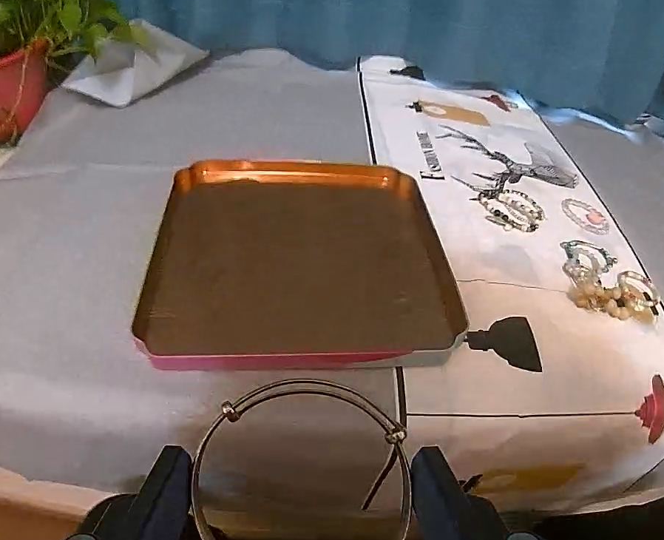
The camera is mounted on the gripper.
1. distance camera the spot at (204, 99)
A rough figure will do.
64 centimeters.
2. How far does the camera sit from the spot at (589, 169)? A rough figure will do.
61 centimeters.
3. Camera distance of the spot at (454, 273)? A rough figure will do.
40 centimeters.
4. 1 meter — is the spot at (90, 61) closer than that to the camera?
Yes.
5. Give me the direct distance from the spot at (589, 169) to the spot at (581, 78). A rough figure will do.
21 centimeters.
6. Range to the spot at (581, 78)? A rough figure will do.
69 centimeters.
